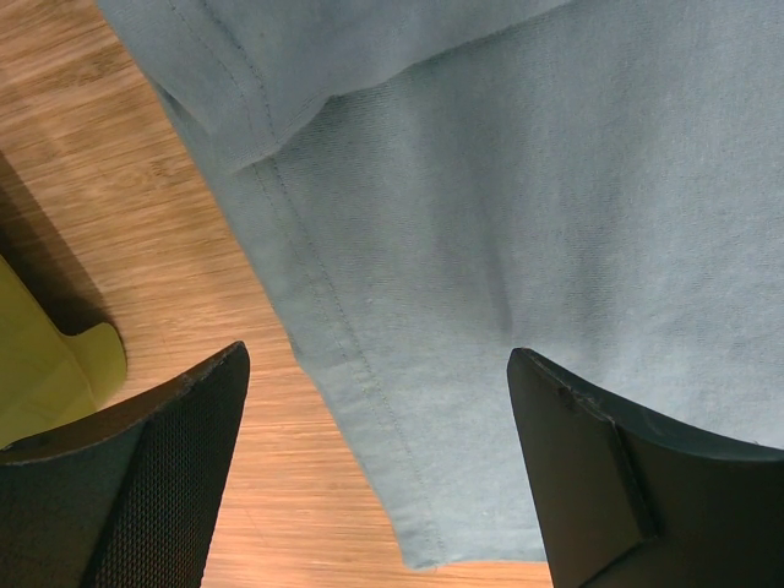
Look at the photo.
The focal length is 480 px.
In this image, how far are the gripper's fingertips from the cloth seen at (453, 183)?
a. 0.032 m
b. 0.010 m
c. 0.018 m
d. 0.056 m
d
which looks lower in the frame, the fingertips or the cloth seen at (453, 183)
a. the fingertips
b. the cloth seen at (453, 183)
a
